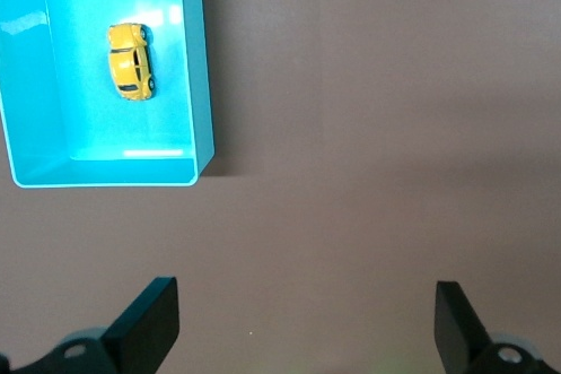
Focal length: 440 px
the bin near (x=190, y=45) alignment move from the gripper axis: left 169 mm / up 145 mm
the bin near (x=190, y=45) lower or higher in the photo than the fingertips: higher
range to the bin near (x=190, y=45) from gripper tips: 447 mm
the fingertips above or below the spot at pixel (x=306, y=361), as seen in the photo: above
